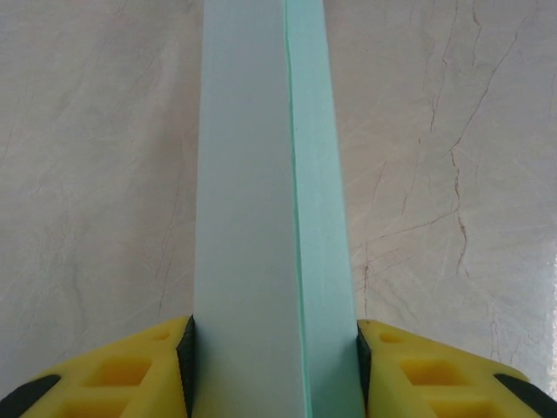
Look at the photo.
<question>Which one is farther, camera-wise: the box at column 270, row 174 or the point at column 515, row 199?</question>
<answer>The point at column 515, row 199</answer>
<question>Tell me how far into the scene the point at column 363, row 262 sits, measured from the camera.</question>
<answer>~18.1 cm</answer>
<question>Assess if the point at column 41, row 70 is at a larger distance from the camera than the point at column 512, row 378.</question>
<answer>Yes</answer>
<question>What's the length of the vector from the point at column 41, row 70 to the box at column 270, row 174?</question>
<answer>~27.7 cm</answer>
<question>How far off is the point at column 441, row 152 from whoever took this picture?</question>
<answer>~19.1 cm</answer>
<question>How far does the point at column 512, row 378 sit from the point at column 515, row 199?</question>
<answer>~14.6 cm</answer>
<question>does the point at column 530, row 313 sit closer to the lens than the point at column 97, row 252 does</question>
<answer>Yes</answer>
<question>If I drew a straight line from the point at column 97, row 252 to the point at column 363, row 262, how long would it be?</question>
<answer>~16.0 cm</answer>
